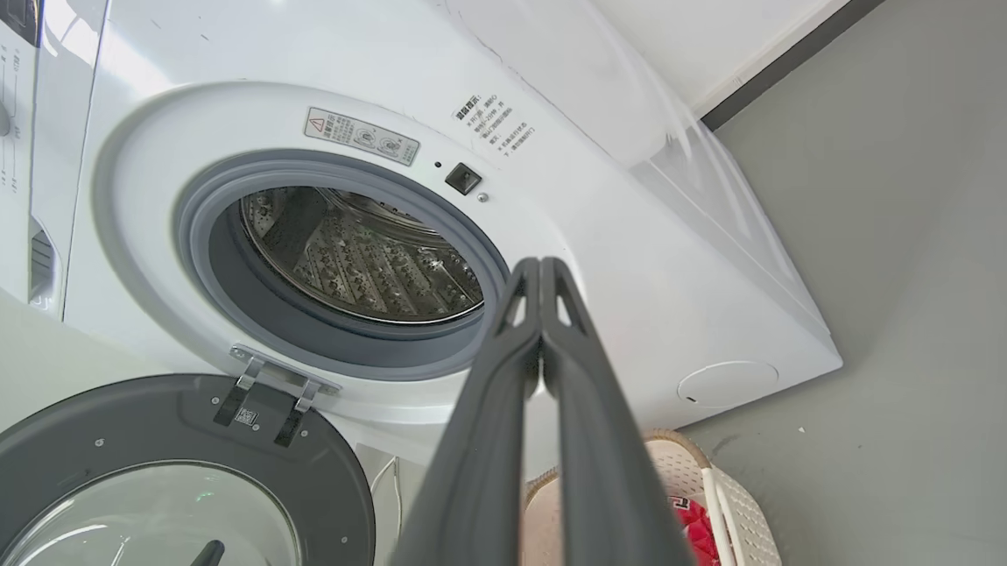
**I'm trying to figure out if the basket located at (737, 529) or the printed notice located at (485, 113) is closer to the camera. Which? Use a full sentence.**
Comparing the basket located at (737, 529) with the printed notice located at (485, 113), the nearer to the camera is the printed notice.

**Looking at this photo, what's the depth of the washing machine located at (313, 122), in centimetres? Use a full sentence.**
From the viewpoint of this photo, the washing machine located at (313, 122) is 32 centimetres away.

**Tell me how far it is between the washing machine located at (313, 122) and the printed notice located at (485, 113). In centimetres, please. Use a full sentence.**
The distance of the washing machine located at (313, 122) from the printed notice located at (485, 113) is about 13 centimetres.

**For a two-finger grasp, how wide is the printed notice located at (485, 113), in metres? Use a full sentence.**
The real width of the printed notice located at (485, 113) is roughly 0.03 metres.

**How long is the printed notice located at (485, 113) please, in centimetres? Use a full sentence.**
The longest visible dimension of the printed notice located at (485, 113) is 5 centimetres.

